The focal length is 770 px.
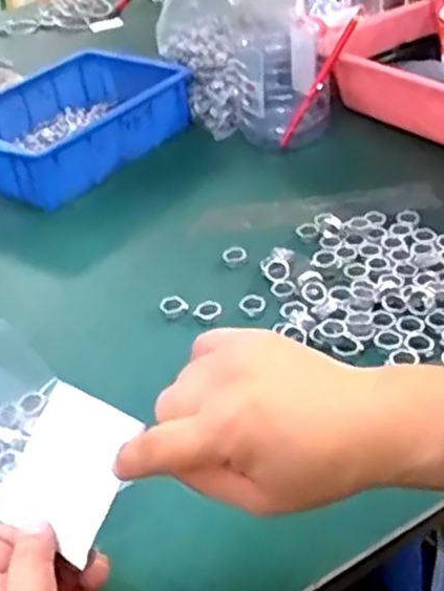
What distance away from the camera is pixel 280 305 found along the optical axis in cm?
60.4

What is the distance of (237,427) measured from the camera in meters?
0.32

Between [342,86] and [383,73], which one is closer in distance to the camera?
[383,73]

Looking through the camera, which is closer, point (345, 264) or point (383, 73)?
point (345, 264)

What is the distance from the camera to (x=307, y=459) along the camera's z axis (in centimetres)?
32.1

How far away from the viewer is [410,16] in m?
0.90

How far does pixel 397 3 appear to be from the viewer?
3.076ft

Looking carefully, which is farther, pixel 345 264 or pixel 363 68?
pixel 363 68

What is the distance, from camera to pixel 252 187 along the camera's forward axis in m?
0.79

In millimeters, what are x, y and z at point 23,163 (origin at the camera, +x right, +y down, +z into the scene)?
(-194, -129, 738)

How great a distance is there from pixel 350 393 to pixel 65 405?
14.3cm

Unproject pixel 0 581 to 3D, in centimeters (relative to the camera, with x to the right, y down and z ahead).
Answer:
(-10.4, 13.4, 36.6)

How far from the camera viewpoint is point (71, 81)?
0.92m

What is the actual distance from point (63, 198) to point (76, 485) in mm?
438

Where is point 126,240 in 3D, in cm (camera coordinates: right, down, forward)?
(-9.6, -5.5, 76.2)

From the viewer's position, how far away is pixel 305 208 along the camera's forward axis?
724mm

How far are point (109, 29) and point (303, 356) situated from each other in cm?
97.7

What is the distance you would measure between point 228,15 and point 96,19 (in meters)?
0.40

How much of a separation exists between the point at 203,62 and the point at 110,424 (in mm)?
566

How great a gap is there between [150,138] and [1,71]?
0.34 m

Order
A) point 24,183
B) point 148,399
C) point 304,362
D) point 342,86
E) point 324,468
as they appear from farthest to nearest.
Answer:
point 342,86, point 24,183, point 148,399, point 304,362, point 324,468

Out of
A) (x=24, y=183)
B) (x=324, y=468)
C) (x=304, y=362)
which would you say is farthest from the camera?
(x=24, y=183)

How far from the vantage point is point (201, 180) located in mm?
817
